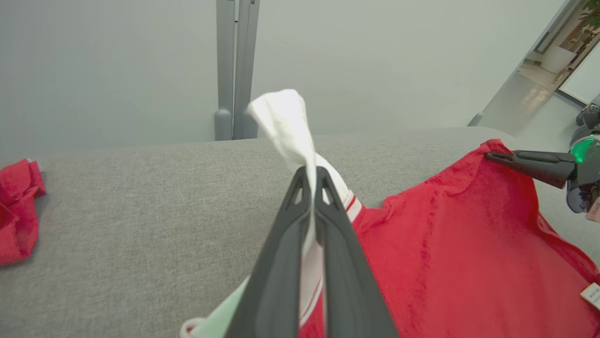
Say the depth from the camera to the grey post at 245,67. Around 0.507 m.
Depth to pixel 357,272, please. 0.061 m, roughly.
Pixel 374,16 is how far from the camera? Looks like 0.516 m.
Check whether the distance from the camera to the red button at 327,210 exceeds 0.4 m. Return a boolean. No red button in view, so I can't say.
